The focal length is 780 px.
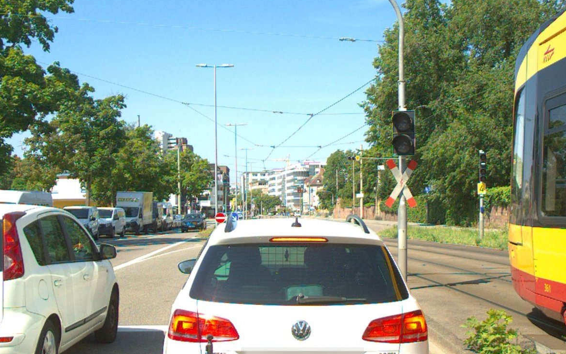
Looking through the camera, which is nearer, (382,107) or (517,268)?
(517,268)

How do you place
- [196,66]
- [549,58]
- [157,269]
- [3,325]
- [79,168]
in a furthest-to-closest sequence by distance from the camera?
[79,168], [196,66], [157,269], [549,58], [3,325]

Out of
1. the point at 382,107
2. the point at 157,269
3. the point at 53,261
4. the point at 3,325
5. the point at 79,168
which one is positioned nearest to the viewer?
the point at 3,325

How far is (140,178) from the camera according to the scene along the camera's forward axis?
74334mm

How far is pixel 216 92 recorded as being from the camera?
49.3 metres

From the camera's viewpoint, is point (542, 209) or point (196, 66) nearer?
point (542, 209)

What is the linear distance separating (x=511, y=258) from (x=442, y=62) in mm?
47586

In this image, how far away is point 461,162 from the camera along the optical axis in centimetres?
5182

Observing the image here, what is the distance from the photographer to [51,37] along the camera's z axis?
35012 millimetres

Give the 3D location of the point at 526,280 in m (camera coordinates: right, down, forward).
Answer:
(2.75, 1.12, 8.76)

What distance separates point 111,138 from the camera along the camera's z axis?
55.8m

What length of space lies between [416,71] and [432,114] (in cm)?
339

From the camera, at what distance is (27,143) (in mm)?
45699

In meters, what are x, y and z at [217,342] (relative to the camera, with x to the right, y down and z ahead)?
(-0.38, 0.90, 4.42)

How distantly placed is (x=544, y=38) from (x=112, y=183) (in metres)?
59.6

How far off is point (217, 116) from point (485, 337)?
4217 centimetres

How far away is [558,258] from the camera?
7.80m

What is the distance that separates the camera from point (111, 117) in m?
55.9

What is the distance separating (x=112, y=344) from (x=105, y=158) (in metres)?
47.0

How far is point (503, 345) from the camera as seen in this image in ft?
24.8

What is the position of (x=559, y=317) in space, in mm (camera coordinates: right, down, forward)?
(2745, 1332, 7703)

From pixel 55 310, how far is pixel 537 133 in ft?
17.4

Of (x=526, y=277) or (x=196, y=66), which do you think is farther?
(x=196, y=66)
